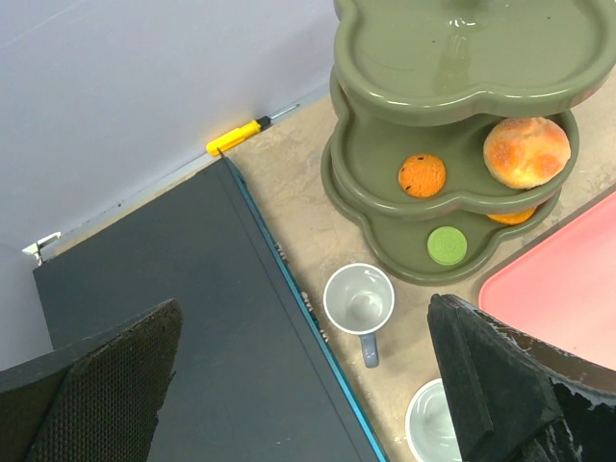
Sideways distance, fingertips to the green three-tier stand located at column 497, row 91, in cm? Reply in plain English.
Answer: The lateral move that lines the hand up with the green three-tier stand located at column 497, row 91 is 10.8 cm right.
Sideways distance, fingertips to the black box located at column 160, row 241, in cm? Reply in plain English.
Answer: The lateral move that lines the hand up with the black box located at column 160, row 241 is 20.4 cm left.
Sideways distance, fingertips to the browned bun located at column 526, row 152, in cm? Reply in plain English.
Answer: The lateral move that lines the hand up with the browned bun located at column 526, row 152 is 16.1 cm right.
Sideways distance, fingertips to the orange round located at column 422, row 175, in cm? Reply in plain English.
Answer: The lateral move that lines the hand up with the orange round located at column 422, row 175 is 8.6 cm right.
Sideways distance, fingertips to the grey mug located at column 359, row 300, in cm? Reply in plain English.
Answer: The lateral move that lines the hand up with the grey mug located at column 359, row 300 is 3.3 cm right.
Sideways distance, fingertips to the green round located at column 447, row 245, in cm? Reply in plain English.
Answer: The lateral move that lines the hand up with the green round located at column 447, row 245 is 13.8 cm right.
